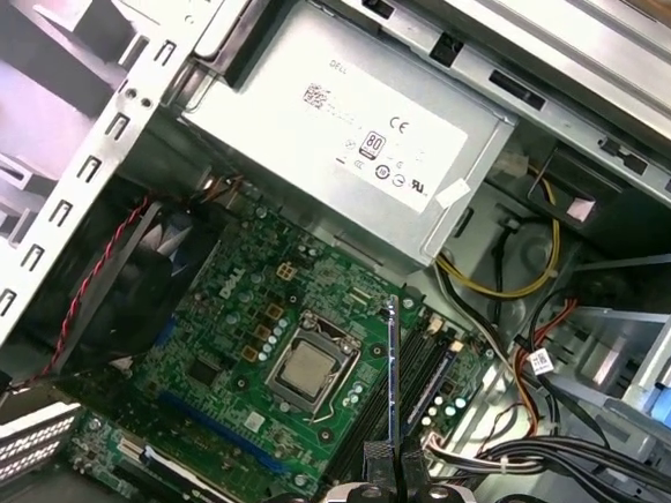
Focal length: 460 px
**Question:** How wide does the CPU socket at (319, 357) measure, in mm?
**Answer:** Around 50 mm across.

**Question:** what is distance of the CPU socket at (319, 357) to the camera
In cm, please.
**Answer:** Around 34.2 cm.

